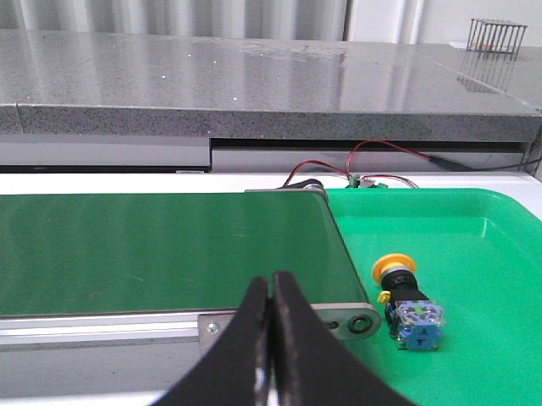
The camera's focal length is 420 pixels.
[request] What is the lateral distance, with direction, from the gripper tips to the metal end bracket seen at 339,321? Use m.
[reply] Roughly 0.041 m to the right for the metal end bracket seen at 339,321.
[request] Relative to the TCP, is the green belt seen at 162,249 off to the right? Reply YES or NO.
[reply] NO
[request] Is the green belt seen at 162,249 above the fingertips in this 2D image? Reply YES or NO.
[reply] YES.
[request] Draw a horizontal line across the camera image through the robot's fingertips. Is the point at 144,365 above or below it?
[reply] In the camera image, the point at 144,365 is below the robot's fingertips.
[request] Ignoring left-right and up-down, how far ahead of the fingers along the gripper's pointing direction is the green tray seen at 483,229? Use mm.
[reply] That'd be 331 mm.
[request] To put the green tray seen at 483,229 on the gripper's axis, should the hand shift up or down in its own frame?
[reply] In the end effector's frame, the vertical direction toward the green tray seen at 483,229 is down.
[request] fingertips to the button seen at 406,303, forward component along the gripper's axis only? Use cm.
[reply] Something like 17.5 cm.
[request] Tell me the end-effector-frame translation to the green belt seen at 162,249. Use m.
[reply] Measured from the fingertips in the gripper's frame, the green belt seen at 162,249 lies 0.083 m to the left, 0.077 m down and 0.178 m forward.
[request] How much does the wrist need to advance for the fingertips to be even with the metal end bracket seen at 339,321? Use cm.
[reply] Looks like 12.2 cm.
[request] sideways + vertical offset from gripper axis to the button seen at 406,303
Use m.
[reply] The alignment correction needed for the button seen at 406,303 in the tool frame is 0.102 m to the right and 0.122 m down.
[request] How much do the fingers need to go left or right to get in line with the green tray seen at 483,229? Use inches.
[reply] About 9.3 in to the right, I think.
